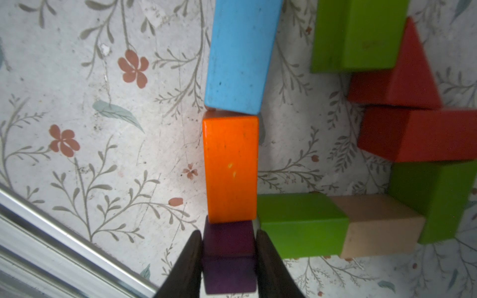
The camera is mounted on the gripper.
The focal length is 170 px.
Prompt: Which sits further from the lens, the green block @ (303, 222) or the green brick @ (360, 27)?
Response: green block

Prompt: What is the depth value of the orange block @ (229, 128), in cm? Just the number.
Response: 8.5

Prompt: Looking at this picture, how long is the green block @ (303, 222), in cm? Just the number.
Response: 5.9

